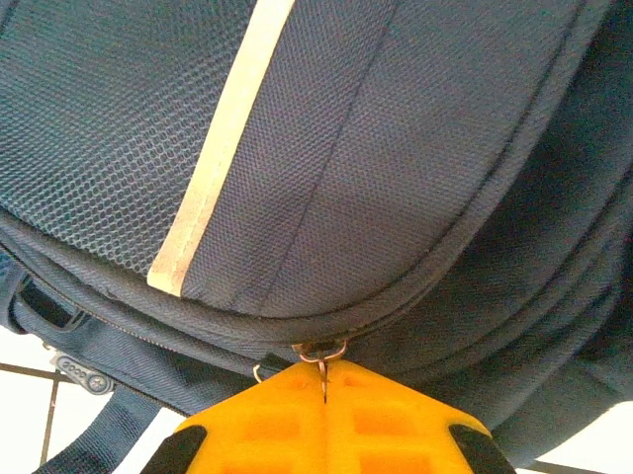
Tell me the distance from the camera to the surface at <102, 217>. Reply in plain English.
The surface at <102, 217> has a depth from the camera of 8.5 centimeters.
Tell me the distance from the camera to the surface at <347, 375>. Reply in plain English.
The surface at <347, 375> has a depth from the camera of 8.2 centimeters.
Tell me the distance from the camera to the surface at <425, 374>. Reply in plain English.
The surface at <425, 374> has a depth from the camera of 10.5 centimeters.
